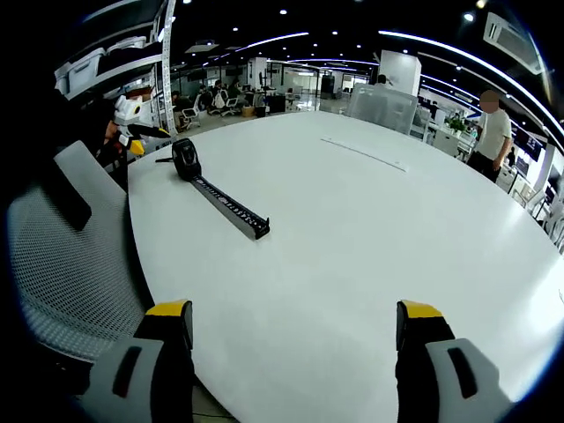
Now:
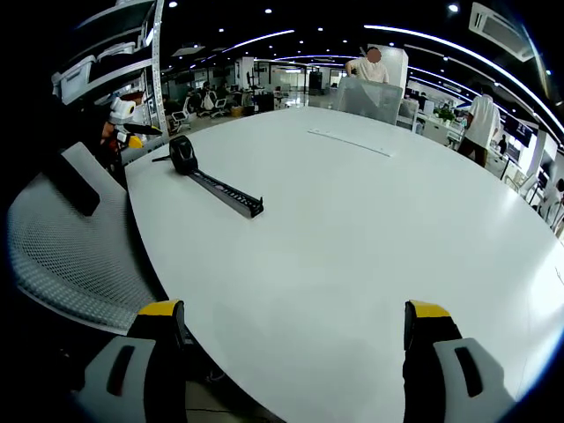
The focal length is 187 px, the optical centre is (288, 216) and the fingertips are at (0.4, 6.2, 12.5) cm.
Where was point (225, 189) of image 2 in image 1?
[228, 203]
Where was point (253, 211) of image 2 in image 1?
[258, 233]
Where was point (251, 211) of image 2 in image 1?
[256, 232]
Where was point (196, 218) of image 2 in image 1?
[196, 234]
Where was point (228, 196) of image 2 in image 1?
[231, 211]
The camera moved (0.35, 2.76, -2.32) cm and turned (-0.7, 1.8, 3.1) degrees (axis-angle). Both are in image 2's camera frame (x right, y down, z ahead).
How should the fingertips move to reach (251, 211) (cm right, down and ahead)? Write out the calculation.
Same point in image 1: (256, 232)
Lens distortion: small
Corrected for the turn = (256, 232) rotated by (0.7, -1.8, -3.1) degrees = (251, 232)
Shift in y = 232 - 211 = 21 px
Pixels from centre = 232 - 216 = 16 px
Depth = (focal length * move down - pixels from centre * move ahead) / shift = (187 * 2.76 - 16 * (-2.32)) / 21 = (516.12 - (-37.12)) / 21 = 553.24 / 21 = 26.3 cm
Right of the camera = (x - centre x) * depth / focal length = (251 - 288) * 26.3 / 187 = -5.2 cm
Down from the camera = (y - centre y) * depth / focal length = (211 - 216) * 26.3 / 187 = -0.7 cm
Offset = (right, down, depth) - fingertips = (-5.2, -0.7, 26.3) - (0.4, 6.2, 12.5) = (-5.6, -6.9, 13.8) cm
Between the fingers? no
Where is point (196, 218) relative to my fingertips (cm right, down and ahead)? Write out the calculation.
Same point in image 1: (196, 234)
Lens distortion: too large to triangulate
Estimated depth: about 27.0 cm
Right of the camera: about -14.5 cm
Down from the camera: about 0.3 cm
Offset = (right, down, depth) - fingertips = (-14.5, 0.3, 27.0) - (0.4, 6.2, 12.5) = (-14.9, -5.9, 14.5) cm
Between the fingers? no
